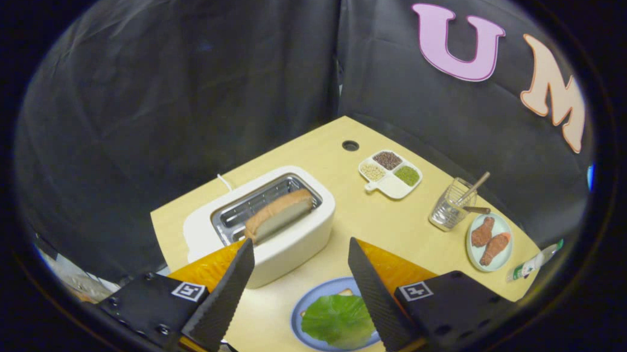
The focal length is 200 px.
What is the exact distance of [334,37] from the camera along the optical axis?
0.617 metres

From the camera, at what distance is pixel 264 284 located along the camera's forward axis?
11.74 inches

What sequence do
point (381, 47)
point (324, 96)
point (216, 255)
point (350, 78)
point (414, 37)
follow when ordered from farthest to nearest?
point (324, 96) → point (350, 78) → point (381, 47) → point (414, 37) → point (216, 255)

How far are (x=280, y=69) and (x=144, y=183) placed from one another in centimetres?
68.0

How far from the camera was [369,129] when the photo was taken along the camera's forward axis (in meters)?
0.695

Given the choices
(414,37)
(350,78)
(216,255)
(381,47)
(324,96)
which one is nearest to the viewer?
(216,255)

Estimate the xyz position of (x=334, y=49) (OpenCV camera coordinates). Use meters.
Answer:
(0.091, -0.605, 0.667)

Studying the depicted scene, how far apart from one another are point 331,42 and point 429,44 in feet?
1.300

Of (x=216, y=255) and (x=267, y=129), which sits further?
(x=267, y=129)

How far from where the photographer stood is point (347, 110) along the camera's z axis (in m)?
0.831

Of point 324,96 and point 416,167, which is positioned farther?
point 324,96

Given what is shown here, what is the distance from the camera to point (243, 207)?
262 millimetres

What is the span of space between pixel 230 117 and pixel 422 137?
714mm

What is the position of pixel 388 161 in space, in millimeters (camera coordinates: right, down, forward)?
(216, -45, 541)

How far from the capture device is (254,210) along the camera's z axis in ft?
0.874

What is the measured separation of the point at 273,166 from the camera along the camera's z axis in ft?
1.787

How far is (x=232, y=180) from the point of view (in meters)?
0.499

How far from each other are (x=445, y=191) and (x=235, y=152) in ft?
2.312

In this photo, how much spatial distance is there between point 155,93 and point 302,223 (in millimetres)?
573

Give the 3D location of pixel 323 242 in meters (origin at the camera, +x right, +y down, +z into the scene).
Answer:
(0.019, 0.136, 0.333)

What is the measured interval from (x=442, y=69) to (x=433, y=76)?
0.157 ft

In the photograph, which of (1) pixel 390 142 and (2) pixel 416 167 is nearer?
(2) pixel 416 167

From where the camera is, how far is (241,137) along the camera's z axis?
0.691 metres
